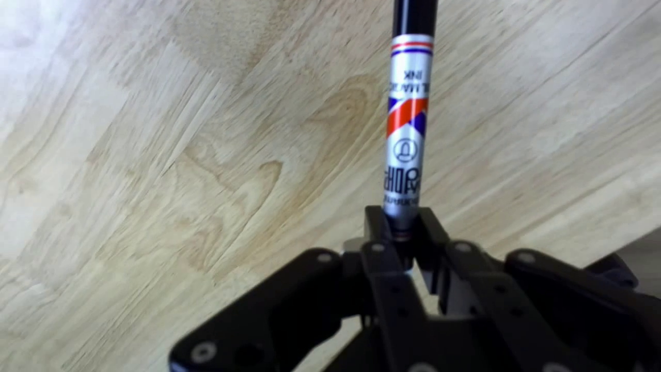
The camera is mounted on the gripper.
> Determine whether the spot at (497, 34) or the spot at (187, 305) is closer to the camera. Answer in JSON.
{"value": "spot at (497, 34)"}
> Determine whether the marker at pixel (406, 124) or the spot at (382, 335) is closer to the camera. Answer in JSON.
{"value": "spot at (382, 335)"}
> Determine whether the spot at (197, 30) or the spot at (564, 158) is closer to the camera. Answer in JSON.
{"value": "spot at (197, 30)"}
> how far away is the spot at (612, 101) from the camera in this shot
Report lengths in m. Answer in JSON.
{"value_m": 0.263}
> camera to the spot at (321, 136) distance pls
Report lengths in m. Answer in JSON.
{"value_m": 0.283}
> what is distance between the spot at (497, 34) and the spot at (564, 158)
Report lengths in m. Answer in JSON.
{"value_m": 0.113}
